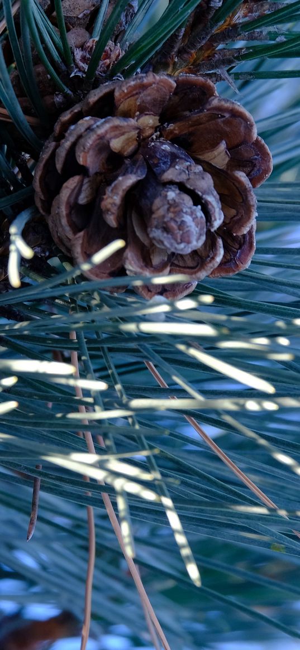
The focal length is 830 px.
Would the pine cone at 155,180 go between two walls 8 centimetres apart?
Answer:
yes
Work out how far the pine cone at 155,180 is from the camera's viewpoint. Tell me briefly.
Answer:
Measured from the camera, the pine cone at 155,180 is 19.7 centimetres away.
